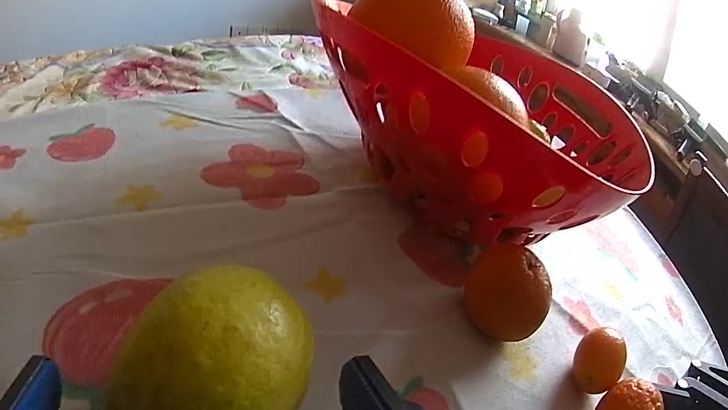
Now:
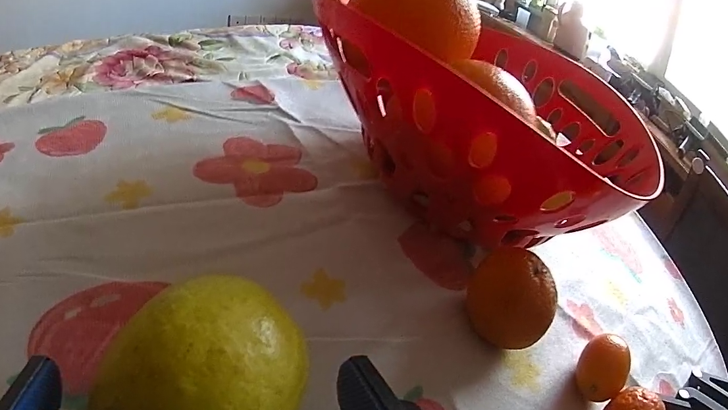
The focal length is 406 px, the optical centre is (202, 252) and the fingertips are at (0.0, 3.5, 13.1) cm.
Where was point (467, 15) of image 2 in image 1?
[461, 24]
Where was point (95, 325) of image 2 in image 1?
[109, 320]
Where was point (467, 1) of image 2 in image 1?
[461, 11]
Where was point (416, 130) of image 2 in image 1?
[412, 133]
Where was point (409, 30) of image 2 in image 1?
[405, 39]
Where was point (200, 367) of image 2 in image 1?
[215, 343]
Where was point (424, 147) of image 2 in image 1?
[420, 149]
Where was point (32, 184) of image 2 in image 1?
[44, 188]
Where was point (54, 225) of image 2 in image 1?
[66, 226]
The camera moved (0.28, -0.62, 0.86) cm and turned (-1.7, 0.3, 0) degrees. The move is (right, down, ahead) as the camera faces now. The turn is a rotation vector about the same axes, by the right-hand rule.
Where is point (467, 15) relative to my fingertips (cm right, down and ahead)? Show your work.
Match in image 1: (461, 24)
Lens distortion: too large to triangulate
Depth ≈ 16.7 cm
Right of the camera ≈ 15.3 cm
Down from the camera ≈ -13.7 cm
Offset = (right, down, depth) - fingertips = (15.3, -13.7, 16.7) - (0.0, 3.5, 13.1) = (15.3, -17.2, 3.6) cm
Between the fingers? no
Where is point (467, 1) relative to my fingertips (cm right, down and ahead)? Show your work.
Match in image 1: (461, 11)
Lens distortion: too large to triangulate
Depth ≈ 16.7 cm
Right of the camera ≈ 15.7 cm
Down from the camera ≈ -14.9 cm
Offset = (right, down, depth) - fingertips = (15.7, -14.9, 16.7) - (0.0, 3.5, 13.1) = (15.7, -18.4, 3.6) cm
Between the fingers? no
